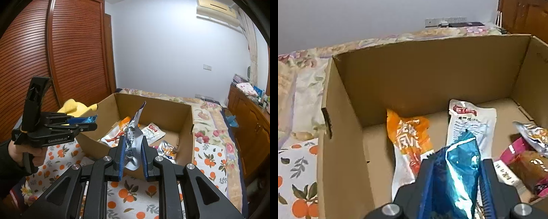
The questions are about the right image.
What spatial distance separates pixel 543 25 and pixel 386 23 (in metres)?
1.342

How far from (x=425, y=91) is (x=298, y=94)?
2.427 feet

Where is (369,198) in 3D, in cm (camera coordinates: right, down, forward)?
(-5.2, 9.7, 23.8)

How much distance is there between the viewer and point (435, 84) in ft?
1.094

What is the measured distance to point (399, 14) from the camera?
1.922 m

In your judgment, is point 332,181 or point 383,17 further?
point 383,17

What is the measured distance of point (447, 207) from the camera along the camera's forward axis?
0.099 metres

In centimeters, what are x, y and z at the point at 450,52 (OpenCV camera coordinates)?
(5.1, -7.9, 31.0)

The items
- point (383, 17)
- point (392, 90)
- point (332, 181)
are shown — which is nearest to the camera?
point (332, 181)

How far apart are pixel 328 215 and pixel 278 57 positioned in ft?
3.970

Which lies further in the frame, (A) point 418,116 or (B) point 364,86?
(A) point 418,116

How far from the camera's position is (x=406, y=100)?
33.8 centimetres

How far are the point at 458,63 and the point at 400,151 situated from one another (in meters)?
0.150

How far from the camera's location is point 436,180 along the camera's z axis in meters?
0.107

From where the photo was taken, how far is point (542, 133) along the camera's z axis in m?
0.280

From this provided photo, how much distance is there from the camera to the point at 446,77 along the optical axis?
0.333 meters

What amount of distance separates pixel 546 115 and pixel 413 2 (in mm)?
1854

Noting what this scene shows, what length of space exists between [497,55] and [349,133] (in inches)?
9.53

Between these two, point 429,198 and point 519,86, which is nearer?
point 429,198

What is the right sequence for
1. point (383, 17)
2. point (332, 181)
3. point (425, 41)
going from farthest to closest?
point (383, 17) > point (425, 41) > point (332, 181)

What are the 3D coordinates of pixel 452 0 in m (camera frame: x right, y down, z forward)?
(0.338, -1.023, 1.939)

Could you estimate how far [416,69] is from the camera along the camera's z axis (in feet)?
1.027

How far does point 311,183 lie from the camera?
272 mm
